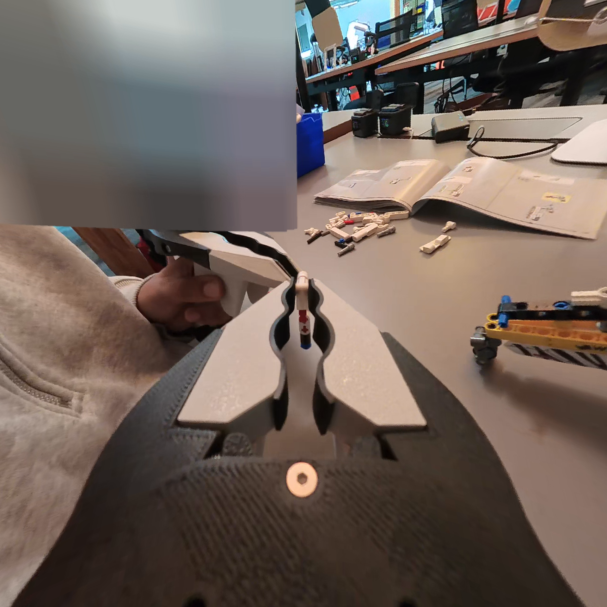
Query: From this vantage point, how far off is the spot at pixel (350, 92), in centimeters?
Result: The depth is 310.5 centimeters.
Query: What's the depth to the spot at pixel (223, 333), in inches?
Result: It's about 3.7 inches away.
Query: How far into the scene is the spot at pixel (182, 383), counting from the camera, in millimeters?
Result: Approximately 73 millimeters.
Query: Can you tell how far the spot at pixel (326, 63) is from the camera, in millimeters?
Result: That's 2332 millimeters.
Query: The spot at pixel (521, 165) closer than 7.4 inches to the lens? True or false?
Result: false
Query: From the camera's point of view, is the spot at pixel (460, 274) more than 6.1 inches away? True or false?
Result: true
